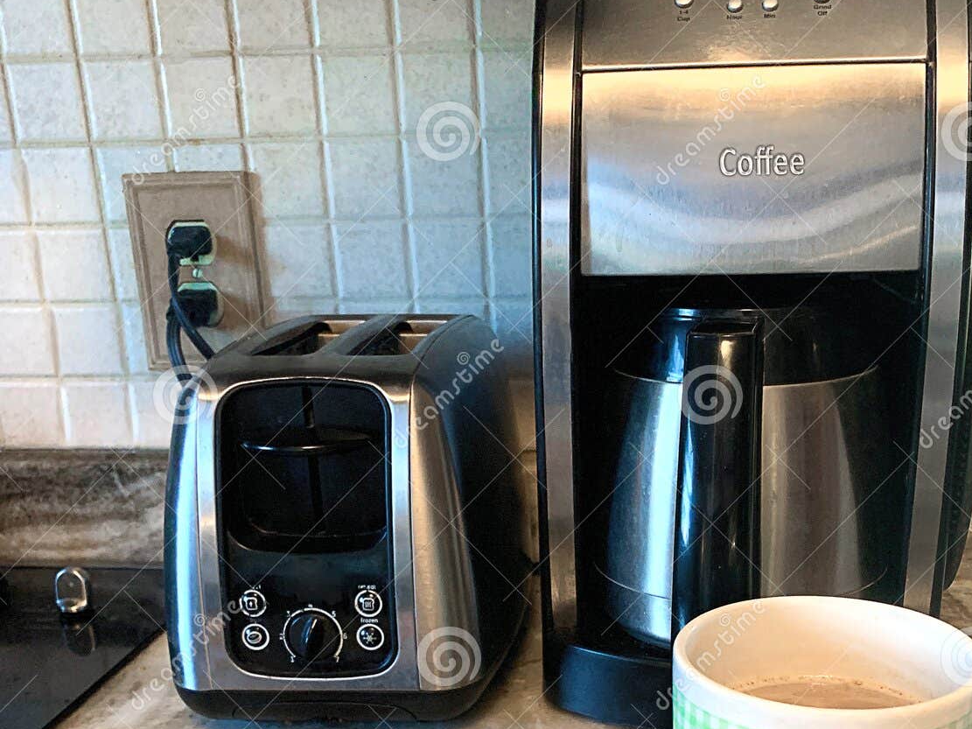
**Question:** For a two-finger grasp, how wide is the toaster located at (x=343, y=521)?
**Answer:** About 177mm

**Question:** The coffee maker located at (x=752, y=269) — depth?
**Answer:** About 697mm

